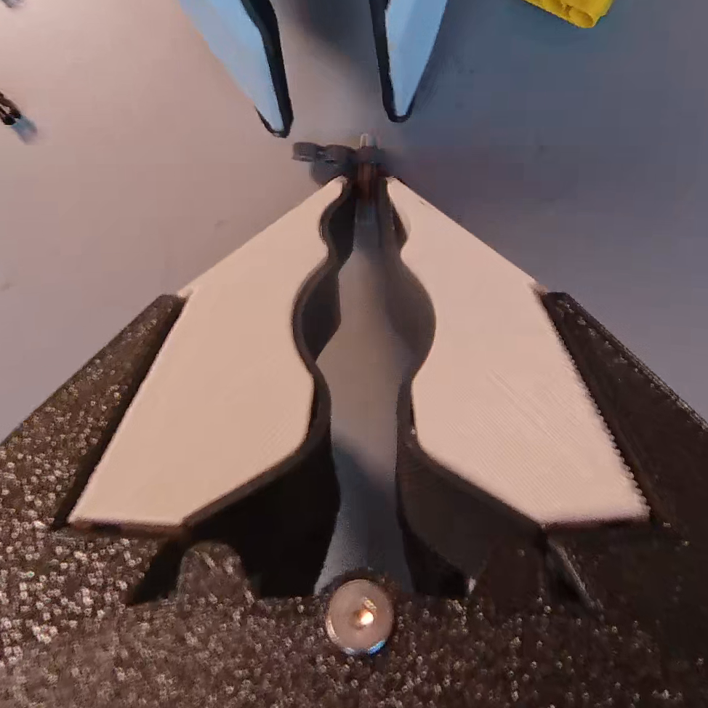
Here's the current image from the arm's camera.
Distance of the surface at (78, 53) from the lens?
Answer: Maybe 0.151 m.
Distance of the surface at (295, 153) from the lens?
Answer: Maybe 0.148 m.
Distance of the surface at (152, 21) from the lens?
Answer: Maybe 0.148 m.
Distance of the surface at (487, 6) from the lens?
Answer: Maybe 0.142 m.
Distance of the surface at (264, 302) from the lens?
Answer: Maybe 0.096 m.
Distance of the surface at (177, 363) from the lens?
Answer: Maybe 0.086 m.
